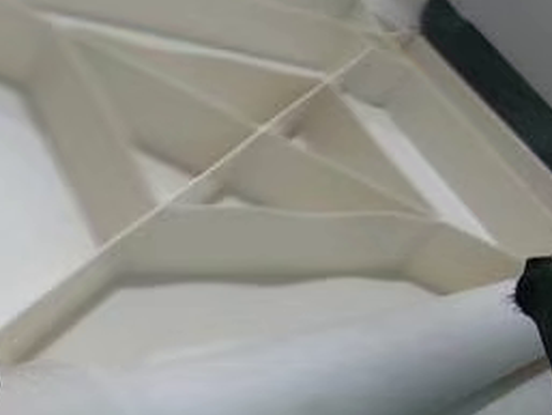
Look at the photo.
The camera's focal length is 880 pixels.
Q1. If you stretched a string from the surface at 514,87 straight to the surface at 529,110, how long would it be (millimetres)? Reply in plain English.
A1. Going straight from the surface at 514,87 to the surface at 529,110 covers 36 millimetres.

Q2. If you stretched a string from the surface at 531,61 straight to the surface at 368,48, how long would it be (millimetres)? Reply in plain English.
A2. Going straight from the surface at 531,61 to the surface at 368,48 covers 389 millimetres.

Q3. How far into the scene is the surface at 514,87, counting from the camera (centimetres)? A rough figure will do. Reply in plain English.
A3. The surface at 514,87 sits 77 centimetres from the camera.

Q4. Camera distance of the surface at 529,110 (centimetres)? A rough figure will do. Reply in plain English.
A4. The distance between the lens and the surface at 529,110 is 74 centimetres.

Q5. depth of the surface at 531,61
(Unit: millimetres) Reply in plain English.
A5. The estimated depth of the surface at 531,61 from the camera is 878 millimetres.

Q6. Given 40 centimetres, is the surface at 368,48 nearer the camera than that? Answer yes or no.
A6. No

